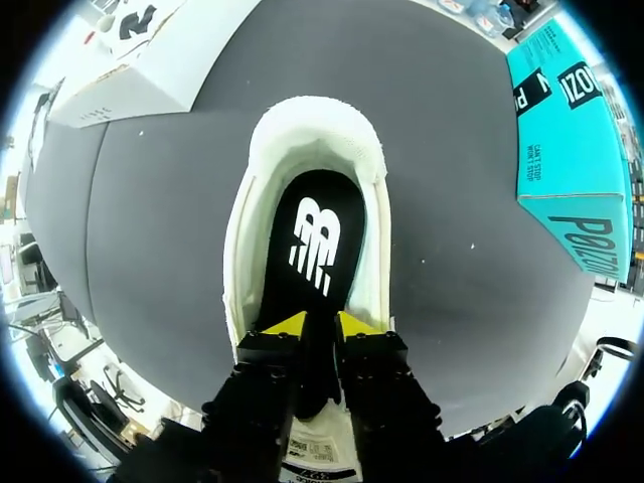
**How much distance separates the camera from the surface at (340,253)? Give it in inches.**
4.9 inches.

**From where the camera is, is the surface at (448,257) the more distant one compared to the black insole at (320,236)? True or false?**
True.

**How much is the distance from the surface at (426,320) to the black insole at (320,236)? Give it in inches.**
5.8 inches.

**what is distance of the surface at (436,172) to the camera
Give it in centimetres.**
17.0 centimetres.

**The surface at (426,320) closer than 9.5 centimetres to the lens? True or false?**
False.

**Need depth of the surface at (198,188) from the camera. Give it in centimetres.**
17.1 centimetres.

